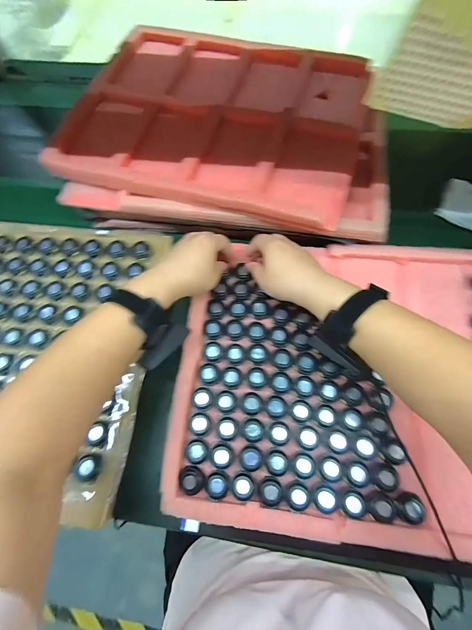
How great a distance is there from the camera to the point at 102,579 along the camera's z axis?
922mm

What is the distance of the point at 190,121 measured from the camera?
45.8 centimetres

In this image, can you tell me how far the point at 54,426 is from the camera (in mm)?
225

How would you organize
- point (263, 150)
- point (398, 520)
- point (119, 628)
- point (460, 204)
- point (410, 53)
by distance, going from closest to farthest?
point (410, 53)
point (398, 520)
point (263, 150)
point (460, 204)
point (119, 628)

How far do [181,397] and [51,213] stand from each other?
581mm

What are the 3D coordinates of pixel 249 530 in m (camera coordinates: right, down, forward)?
(0.014, 0.234, 0.310)

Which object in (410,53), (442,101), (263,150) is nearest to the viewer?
(410,53)

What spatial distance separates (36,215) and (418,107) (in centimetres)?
73.6

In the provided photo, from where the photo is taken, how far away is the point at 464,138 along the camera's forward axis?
66.1cm

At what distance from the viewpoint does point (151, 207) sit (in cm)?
44.1

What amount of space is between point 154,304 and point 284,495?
0.846 ft

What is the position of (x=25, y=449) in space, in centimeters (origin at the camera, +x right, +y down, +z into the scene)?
(-15.2, 9.7, 20.6)

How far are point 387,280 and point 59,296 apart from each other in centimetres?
48.0

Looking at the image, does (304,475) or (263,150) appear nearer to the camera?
(304,475)

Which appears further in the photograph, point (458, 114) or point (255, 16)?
point (255, 16)

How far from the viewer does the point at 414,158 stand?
0.764m

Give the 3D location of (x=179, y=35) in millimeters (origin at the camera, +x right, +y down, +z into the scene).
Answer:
(-109, -535, 546)

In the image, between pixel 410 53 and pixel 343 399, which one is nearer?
pixel 410 53

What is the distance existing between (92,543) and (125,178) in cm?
111.1

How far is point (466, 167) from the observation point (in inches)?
26.66

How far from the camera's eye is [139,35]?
0.559 m

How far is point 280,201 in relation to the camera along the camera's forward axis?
0.388 metres

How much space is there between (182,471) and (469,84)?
46.5 cm
